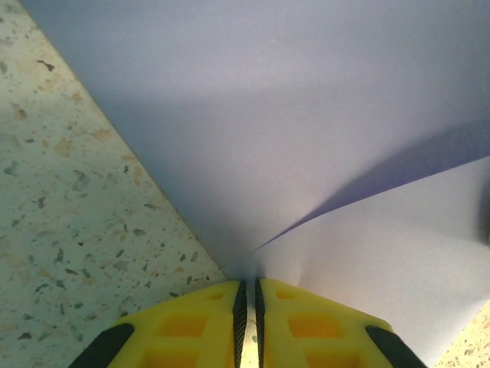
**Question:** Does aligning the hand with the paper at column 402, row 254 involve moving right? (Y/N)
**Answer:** Y.

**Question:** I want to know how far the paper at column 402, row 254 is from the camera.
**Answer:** Around 11.3 centimeters.

